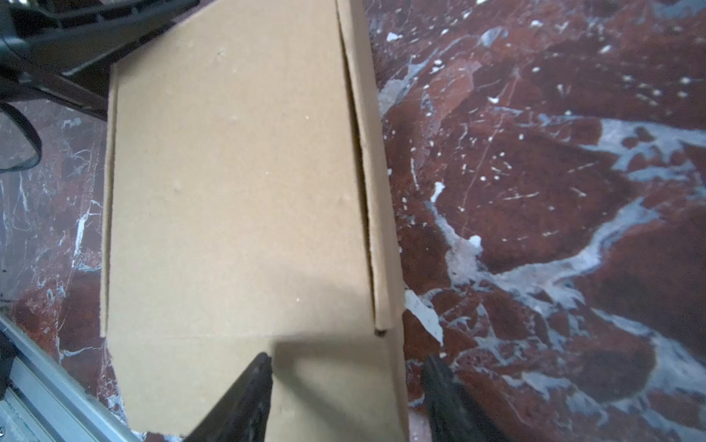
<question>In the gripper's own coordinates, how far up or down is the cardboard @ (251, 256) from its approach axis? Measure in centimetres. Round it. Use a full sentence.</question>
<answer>The up/down offset of the cardboard @ (251, 256) from the tool axis, in the gripper's own frame, is 3cm up.</answer>
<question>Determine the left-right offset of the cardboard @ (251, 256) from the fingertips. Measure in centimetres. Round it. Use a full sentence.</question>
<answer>Measured sideways from the fingers, the position of the cardboard @ (251, 256) is 4cm to the left.</answer>
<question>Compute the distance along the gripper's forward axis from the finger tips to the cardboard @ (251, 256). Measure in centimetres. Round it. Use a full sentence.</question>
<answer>Depth-wise, along the approach, the cardboard @ (251, 256) lies in front of the fingers by 3cm.</answer>
